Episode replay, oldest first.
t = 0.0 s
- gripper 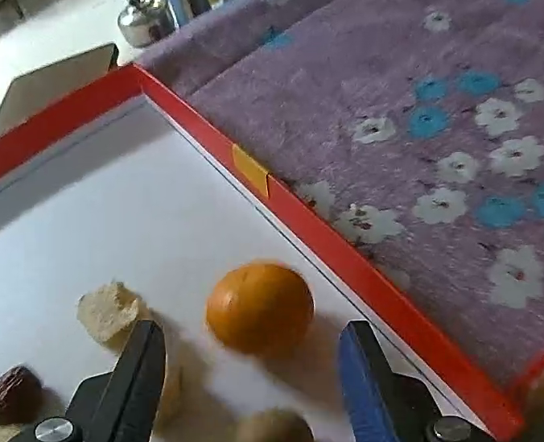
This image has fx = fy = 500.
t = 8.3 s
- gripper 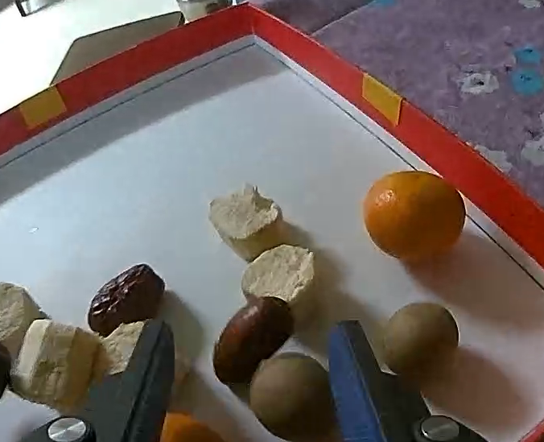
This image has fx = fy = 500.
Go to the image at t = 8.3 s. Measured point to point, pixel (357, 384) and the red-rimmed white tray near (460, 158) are 10.7 centimetres apart.
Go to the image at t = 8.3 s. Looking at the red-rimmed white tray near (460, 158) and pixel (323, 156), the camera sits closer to the red-rimmed white tray near (460, 158).
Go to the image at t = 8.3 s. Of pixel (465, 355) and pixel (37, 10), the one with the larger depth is pixel (37, 10).
